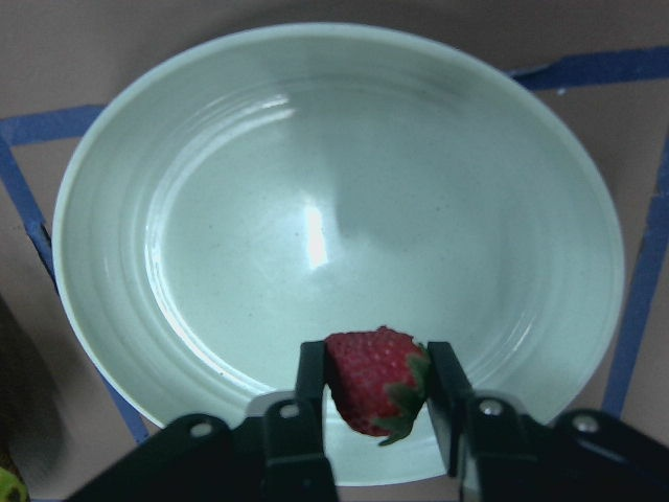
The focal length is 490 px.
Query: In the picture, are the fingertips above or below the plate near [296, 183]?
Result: Below.
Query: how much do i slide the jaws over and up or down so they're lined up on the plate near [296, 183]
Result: 1.1 in to the left, 2.3 in up.
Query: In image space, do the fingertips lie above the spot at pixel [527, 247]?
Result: No.
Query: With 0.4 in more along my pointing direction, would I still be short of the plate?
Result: Yes.
